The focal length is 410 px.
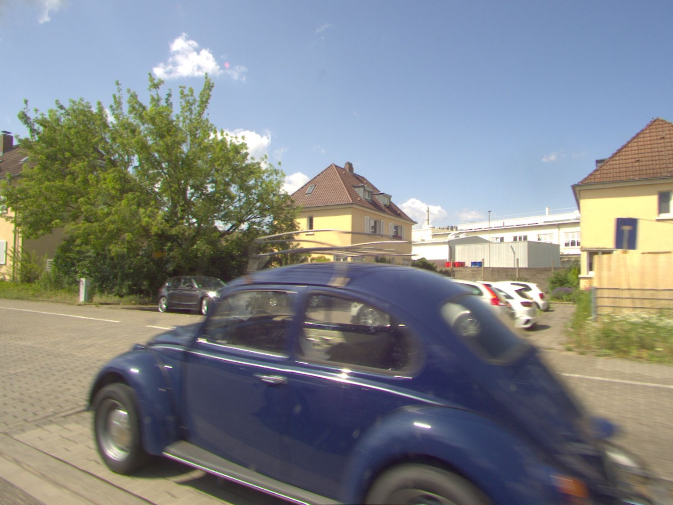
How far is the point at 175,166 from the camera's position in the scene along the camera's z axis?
17609 millimetres

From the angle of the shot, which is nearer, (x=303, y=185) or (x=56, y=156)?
(x=56, y=156)

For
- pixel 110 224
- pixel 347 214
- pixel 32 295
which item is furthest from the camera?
pixel 347 214

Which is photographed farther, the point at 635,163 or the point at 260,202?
the point at 635,163

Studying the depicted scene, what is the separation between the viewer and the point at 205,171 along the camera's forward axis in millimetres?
19163

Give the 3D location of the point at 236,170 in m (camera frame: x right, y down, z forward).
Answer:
(-4.18, -3.29, 17.62)

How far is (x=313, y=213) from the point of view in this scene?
32.7 m

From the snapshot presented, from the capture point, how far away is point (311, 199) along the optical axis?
110ft

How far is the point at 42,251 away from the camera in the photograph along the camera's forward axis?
81.2ft

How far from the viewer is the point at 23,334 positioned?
886 centimetres

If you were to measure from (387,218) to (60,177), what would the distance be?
23.1 metres

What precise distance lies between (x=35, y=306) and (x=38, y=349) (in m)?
9.31

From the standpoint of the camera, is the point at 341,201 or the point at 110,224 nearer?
the point at 110,224

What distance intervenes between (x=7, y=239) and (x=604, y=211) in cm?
3394

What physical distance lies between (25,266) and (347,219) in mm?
19680

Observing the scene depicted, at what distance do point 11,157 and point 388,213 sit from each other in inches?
1082

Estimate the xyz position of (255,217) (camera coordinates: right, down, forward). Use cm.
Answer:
(-408, -170, 2130)

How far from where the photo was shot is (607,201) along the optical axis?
21.7 metres

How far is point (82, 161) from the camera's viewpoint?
1826 centimetres

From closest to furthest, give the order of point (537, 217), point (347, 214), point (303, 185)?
1. point (347, 214)
2. point (303, 185)
3. point (537, 217)

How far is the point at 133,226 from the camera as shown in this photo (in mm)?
15602

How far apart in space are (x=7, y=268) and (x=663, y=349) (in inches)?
1211

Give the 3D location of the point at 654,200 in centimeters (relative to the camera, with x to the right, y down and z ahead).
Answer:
(1649, -260, 2058)
